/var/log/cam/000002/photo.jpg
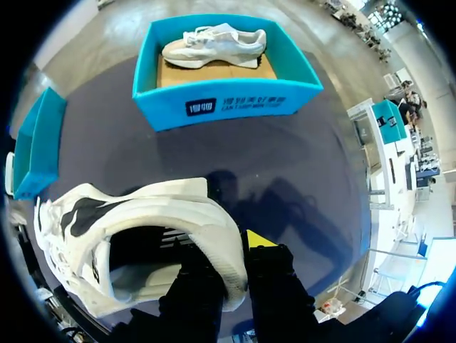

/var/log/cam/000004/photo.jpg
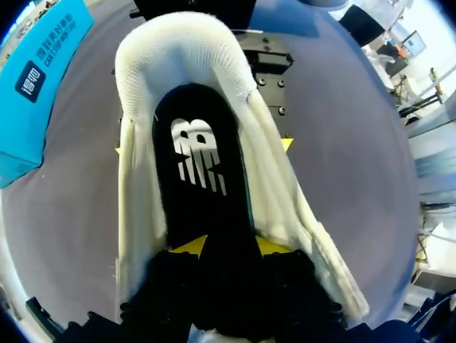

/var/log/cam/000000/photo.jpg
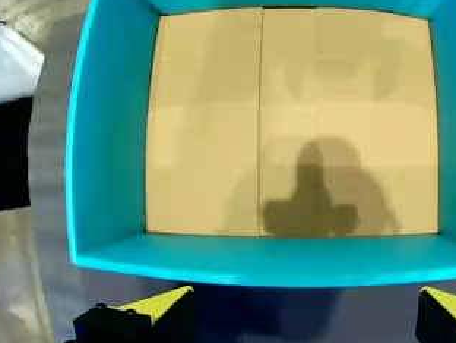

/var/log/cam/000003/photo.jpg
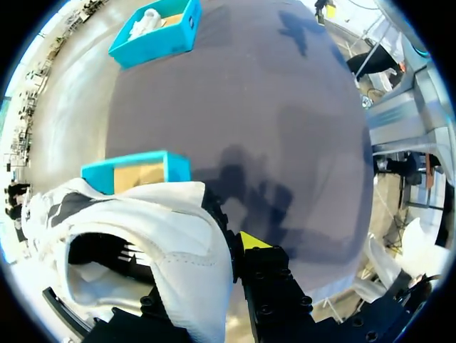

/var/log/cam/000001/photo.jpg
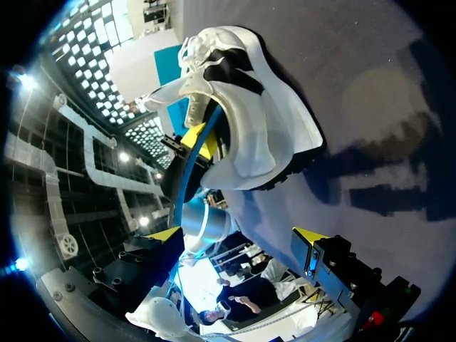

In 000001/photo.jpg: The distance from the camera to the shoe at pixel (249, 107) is 119 mm.
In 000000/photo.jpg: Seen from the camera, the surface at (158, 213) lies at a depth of 379 mm.
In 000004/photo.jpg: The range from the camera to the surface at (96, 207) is 131 mm.
